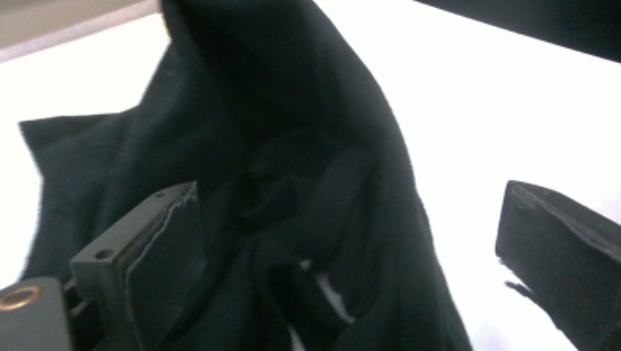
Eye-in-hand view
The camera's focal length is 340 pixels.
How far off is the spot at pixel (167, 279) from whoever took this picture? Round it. 0.08 metres.
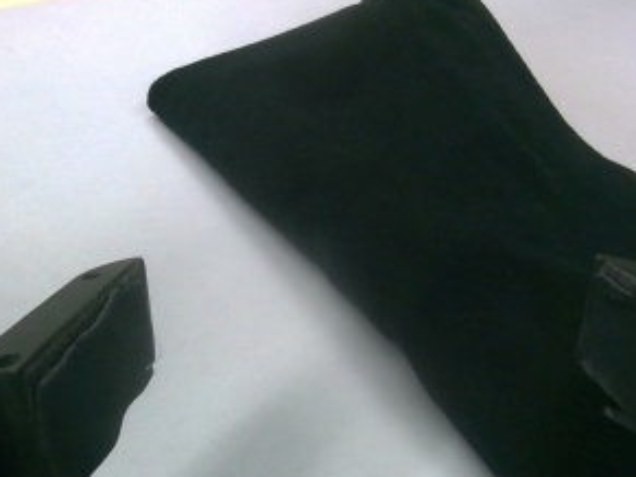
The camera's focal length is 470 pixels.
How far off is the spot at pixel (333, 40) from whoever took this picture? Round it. 0.25 metres.
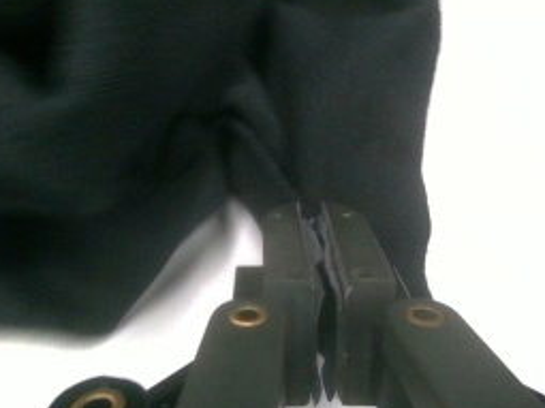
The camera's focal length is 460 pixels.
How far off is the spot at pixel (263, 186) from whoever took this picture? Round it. 0.13 metres.
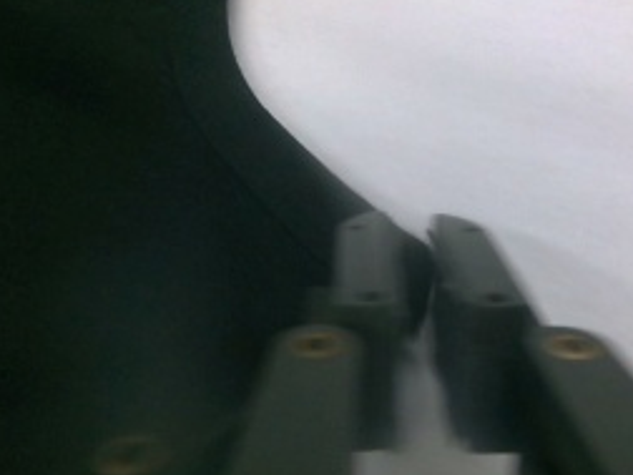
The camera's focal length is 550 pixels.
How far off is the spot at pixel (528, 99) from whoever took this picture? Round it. 0.15 metres.
